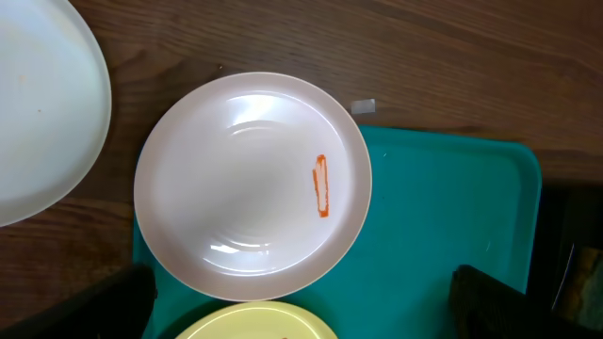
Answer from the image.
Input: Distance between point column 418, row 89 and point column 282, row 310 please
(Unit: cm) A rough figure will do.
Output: ~25 centimetres
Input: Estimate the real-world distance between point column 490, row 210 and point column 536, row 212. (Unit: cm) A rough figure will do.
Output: It's about 6 centimetres.
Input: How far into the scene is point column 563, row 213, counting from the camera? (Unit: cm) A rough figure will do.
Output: Estimated at 36 centimetres.
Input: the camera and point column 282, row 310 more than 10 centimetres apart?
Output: yes
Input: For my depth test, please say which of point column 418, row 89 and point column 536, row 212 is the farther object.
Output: Point column 536, row 212 is more distant.
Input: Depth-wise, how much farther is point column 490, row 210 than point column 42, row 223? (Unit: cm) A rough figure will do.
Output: Around 11 centimetres, I think.
